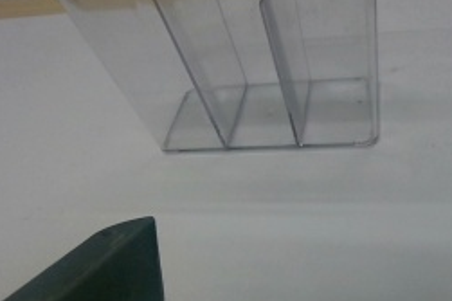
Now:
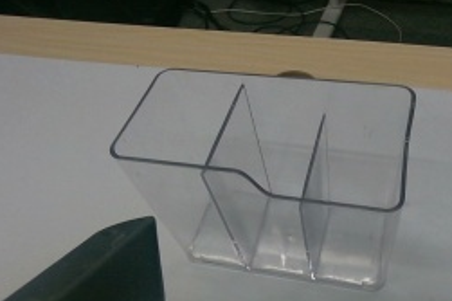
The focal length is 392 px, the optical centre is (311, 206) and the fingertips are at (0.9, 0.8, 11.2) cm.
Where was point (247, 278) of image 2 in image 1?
[230, 159]
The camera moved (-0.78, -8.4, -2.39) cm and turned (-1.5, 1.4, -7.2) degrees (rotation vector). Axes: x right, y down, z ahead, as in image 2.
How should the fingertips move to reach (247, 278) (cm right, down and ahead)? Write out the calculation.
In image 1: (230, 159)
Lens distortion: small
Corrected for the turn = (230, 159) rotated by (1.5, -1.4, 7.2) degrees = (227, 138)
Shift in y = 138 − 278 = -140 px
Pixels from centre = 138 − 206 = -68 px
Depth = (focal length × move down − pixels from centre × move ahead) ÷ shift = (392 × (-8.4) − (-68) × (-2.39)) ÷ (-140) = (-3292.8 − 162.52) ÷ (-140) = -3455.32 ÷ (-140) = 24.7 cm
Right of the camera = (x − centre x) × depth ÷ focal length = (247 − 311) × 24.7 ÷ 392 = -4.0 cm
Down from the camera = (y − centre y) × depth ÷ focal length = (278 − 206) × 24.7 ÷ 392 = 4.5 cm
From the fingertips = (right, down, depth) − fingertips = (-4.0, 4.5, 24.7) − (0.9, 0.8, 11.2) = (-4.9, 3.7, 13.5) cm
Would the fingertips close on that exact spot? no
